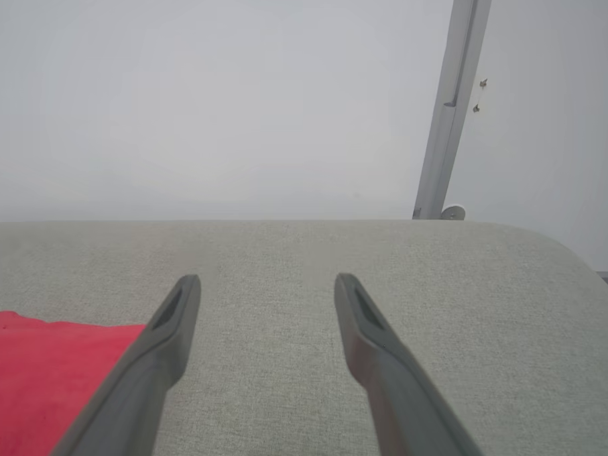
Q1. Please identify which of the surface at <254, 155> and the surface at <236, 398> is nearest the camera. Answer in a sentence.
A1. The surface at <254, 155> and the surface at <236, 398> differ in depth, and the closer of them is the surface at <236, 398>.

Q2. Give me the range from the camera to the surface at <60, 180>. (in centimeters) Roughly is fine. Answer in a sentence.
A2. Judging by eye, the surface at <60, 180> is 61 cm from the camera.

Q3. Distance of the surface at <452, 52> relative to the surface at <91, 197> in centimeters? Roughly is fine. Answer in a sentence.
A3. The estimated distance from the surface at <452, 52> to the surface at <91, 197> is 71 cm.

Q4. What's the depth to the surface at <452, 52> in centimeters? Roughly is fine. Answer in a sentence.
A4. The camera sees the surface at <452, 52> at a depth of 54 cm.

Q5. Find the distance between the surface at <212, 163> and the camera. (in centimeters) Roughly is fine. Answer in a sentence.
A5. The surface at <212, 163> is at a depth of 60 cm.

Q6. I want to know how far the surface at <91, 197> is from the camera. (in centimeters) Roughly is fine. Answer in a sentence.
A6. The surface at <91, 197> sits 64 cm from the camera.

